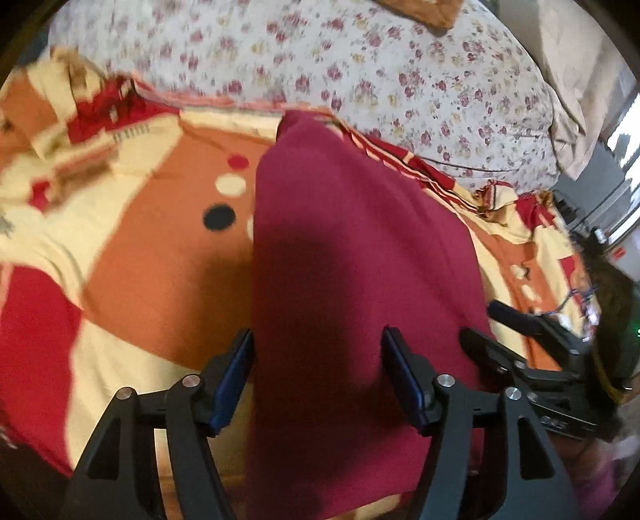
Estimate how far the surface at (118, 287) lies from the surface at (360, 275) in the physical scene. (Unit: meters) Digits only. 0.155
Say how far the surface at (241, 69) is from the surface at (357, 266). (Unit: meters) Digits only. 0.386
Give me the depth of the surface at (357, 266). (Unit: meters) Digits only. 0.122
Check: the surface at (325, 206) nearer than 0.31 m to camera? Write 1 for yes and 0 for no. 1
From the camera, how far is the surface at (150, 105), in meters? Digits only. 0.252
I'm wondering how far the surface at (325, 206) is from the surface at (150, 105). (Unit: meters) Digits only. 0.370
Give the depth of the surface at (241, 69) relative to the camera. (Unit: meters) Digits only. 0.284
